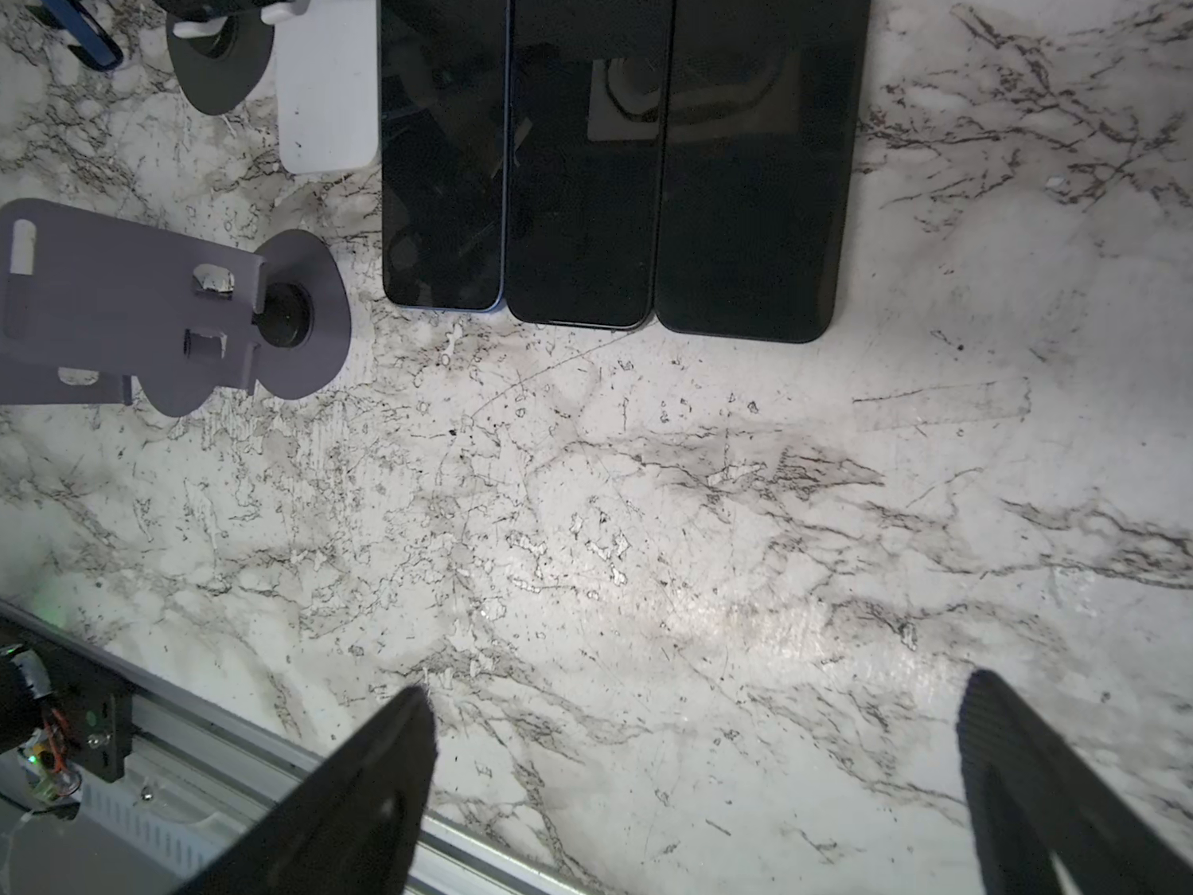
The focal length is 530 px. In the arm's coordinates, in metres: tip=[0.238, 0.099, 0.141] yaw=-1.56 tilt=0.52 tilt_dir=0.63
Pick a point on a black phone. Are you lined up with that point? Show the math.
Black phone: pixel (588, 4)
Spot straight below the gripper: (761, 529)
Offset right in the picture ≈ -0.068 m
Offset up in the picture ≈ 0.200 m
Picture right, in the arm's axes = (cos(yaw), sin(yaw)) = (cos(-1.56), sin(-1.56)) = (0.011, -1.000)
Picture up, in the arm's axes = (-sin(yaw), cos(yaw)) = (1.000, 0.011)
Move = offset right × picture right + offset up × picture up = -0.068 × (0.011, -1.000) + 0.200 × (1.000, 0.011) = (0.199, 0.070) m
New position = tip + move = (0.238, 0.099) + (0.199, 0.070) = (0.437, 0.169) m
Length of the move = √(0.199² + 0.070²) = 0.211 m
Lined up (within 0.02 m)? 0.211 ≥ 0.02, so no
